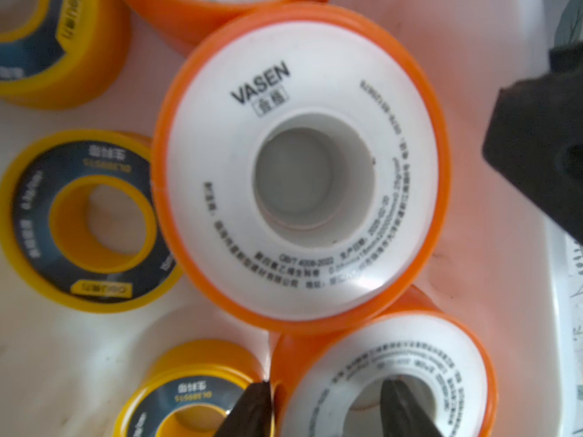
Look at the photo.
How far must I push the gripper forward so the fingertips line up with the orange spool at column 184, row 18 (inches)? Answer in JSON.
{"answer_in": 0.8}
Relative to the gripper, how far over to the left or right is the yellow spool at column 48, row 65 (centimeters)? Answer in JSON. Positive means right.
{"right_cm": -7.9}
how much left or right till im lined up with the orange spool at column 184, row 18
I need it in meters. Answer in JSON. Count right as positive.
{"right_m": -0.035}
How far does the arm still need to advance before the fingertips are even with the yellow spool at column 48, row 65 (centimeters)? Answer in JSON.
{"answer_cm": 3.1}
